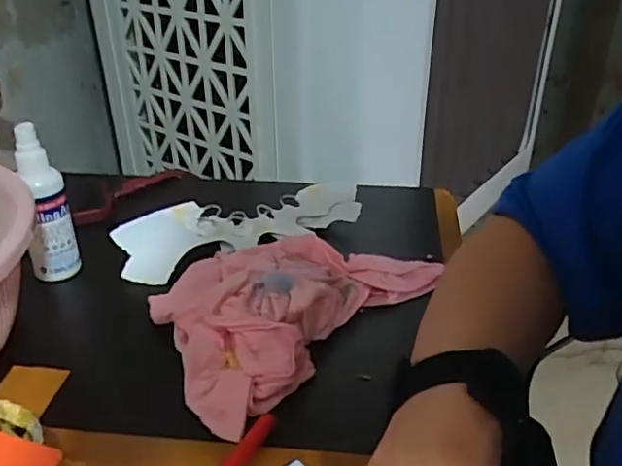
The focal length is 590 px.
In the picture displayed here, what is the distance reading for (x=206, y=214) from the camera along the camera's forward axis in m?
0.59

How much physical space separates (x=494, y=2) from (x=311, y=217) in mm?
438

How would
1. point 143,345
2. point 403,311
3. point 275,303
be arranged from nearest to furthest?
1. point 275,303
2. point 403,311
3. point 143,345

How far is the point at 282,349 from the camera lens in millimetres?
387

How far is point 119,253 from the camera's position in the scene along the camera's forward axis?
1.714 ft

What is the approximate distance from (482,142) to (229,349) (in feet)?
2.45

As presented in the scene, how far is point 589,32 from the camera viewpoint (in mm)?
1312

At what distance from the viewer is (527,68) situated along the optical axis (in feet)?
3.32

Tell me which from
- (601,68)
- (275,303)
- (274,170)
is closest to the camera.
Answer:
(275,303)

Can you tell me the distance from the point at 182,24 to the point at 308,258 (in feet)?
1.54

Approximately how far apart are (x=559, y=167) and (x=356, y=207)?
0.23 meters

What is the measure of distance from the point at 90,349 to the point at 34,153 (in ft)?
0.61

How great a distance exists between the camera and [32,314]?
51.1cm

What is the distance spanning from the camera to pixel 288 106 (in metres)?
0.72

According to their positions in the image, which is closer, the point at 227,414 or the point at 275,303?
the point at 227,414

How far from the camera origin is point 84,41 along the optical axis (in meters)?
1.08

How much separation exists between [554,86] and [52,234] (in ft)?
4.01

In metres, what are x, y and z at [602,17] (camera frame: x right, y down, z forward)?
(0.647, -0.478, 1.319)

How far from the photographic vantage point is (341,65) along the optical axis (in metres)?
0.66

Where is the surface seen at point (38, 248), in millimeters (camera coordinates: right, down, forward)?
(-224, 12, 481)

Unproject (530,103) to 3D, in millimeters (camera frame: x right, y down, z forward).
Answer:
(402, -238, 1087)

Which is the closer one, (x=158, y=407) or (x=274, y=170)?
(x=158, y=407)

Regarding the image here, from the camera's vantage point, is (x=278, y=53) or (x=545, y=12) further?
(x=545, y=12)
